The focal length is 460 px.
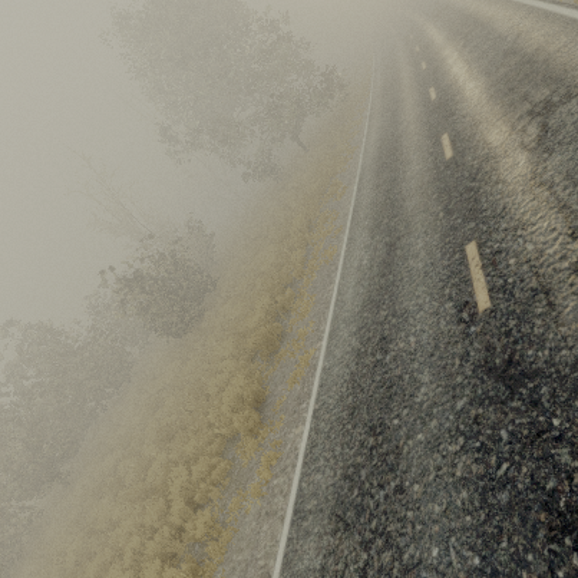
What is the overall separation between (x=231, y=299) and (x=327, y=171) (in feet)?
23.0

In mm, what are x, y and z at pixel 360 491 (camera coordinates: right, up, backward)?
(849, -2278, -5544)

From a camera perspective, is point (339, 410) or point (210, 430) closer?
point (339, 410)

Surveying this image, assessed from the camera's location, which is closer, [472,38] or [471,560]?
[471,560]

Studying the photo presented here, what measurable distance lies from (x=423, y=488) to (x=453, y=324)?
2003mm

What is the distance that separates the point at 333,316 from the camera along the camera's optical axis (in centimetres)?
957

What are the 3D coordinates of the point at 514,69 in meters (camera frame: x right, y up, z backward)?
(5.07, 4.94, -9.37)

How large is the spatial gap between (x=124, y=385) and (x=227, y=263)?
10382 mm

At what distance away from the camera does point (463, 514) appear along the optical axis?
414 centimetres

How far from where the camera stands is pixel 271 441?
8876mm

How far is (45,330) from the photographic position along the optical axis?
2505cm

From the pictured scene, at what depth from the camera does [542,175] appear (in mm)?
6051

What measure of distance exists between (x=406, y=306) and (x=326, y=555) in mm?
3419

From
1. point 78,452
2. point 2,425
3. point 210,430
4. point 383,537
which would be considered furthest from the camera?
point 78,452

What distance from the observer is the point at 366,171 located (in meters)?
14.7

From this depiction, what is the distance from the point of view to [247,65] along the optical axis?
26908 millimetres

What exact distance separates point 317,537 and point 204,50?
981 inches

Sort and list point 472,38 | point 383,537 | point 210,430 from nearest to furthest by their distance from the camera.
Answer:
point 383,537
point 210,430
point 472,38

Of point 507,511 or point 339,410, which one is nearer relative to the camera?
point 507,511

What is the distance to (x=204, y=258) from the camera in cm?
3009

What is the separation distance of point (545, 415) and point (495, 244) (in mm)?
2748

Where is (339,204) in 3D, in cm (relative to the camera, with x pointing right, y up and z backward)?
(179, 302, -1577)

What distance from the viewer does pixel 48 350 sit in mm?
26025
